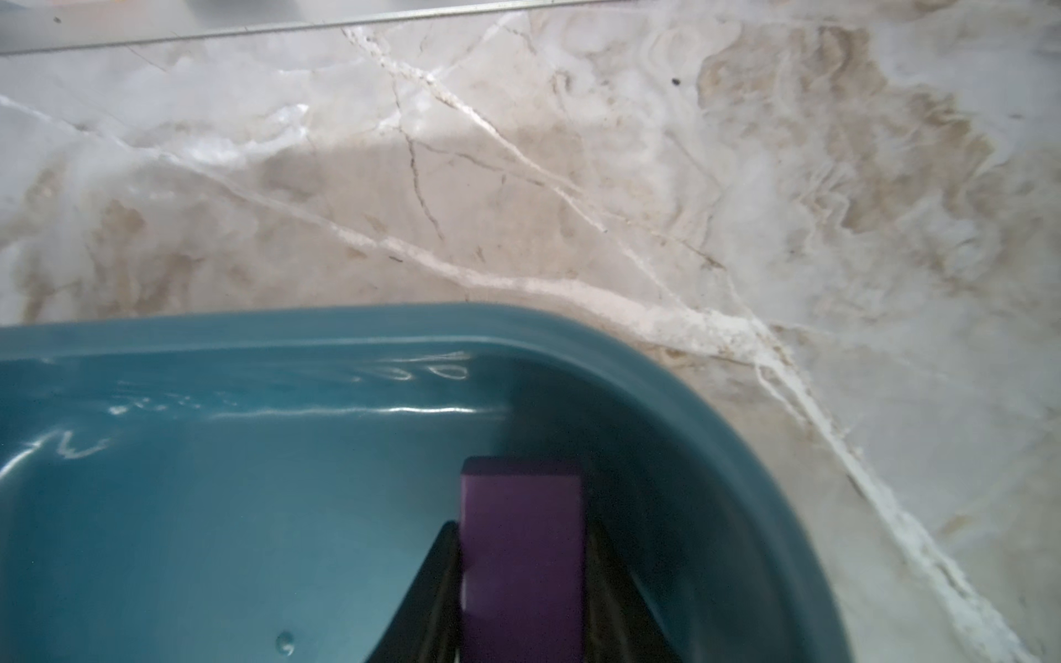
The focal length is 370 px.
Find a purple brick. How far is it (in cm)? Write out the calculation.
Location: (499, 601)
Edges: (463, 560), (583, 560)
Size in the image = 583 - 463 = 120 px
Physical size ≈ 2.6 cm
Distance from the camera = focal length · physical size / size in the image = 370 · 2.6 / 120 = 8.0 cm
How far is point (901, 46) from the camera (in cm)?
11.9
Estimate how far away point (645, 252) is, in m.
0.120
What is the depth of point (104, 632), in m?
0.119
